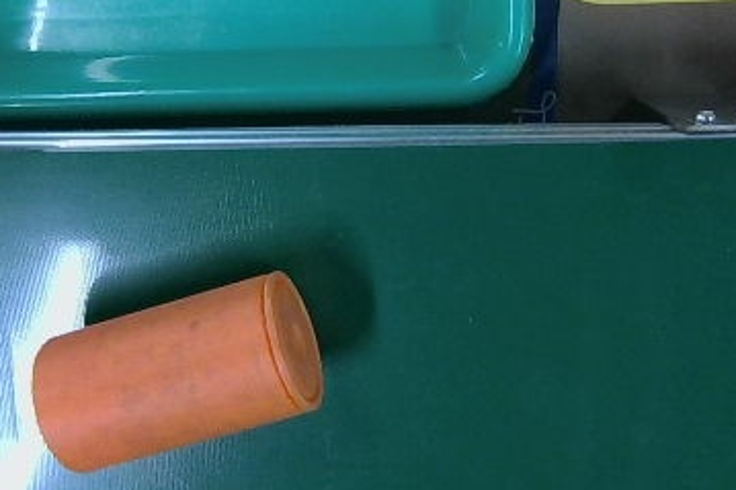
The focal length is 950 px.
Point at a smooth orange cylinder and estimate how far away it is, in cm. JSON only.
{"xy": [220, 361], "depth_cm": 29.3}
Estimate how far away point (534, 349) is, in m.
0.32
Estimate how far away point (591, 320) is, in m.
0.32
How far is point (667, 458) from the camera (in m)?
0.33
